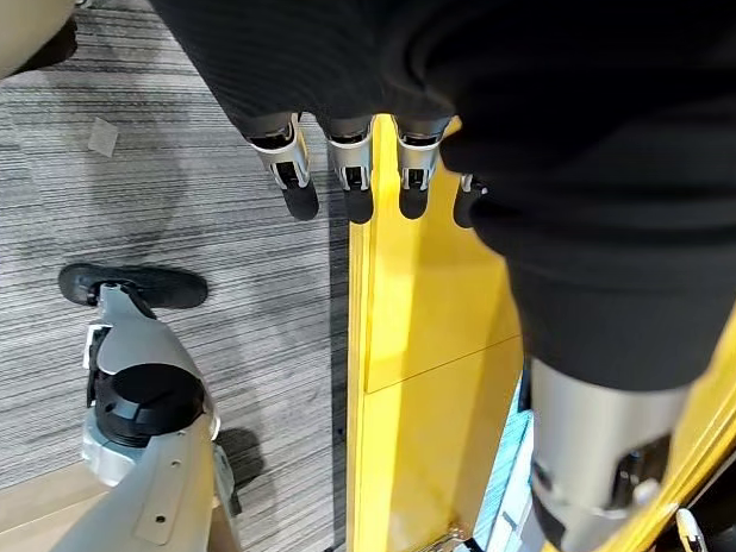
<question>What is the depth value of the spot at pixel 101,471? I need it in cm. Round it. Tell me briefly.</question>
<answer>Roughly 31 cm from the viewpoint.</answer>
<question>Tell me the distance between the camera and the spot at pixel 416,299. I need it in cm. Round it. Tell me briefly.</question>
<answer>The camera is 62 cm from the spot at pixel 416,299.</answer>
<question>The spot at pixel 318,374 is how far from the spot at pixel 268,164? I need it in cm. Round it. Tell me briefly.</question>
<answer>That's roughly 77 cm.</answer>
